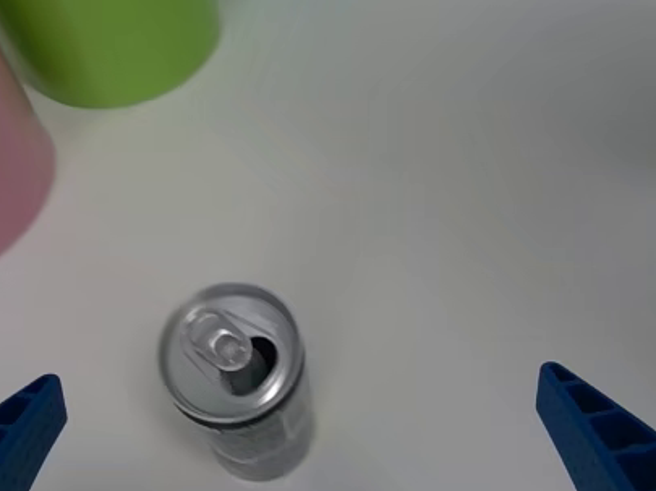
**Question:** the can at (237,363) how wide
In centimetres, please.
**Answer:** 4.6 centimetres

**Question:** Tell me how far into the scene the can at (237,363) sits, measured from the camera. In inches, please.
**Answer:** 8.8 inches

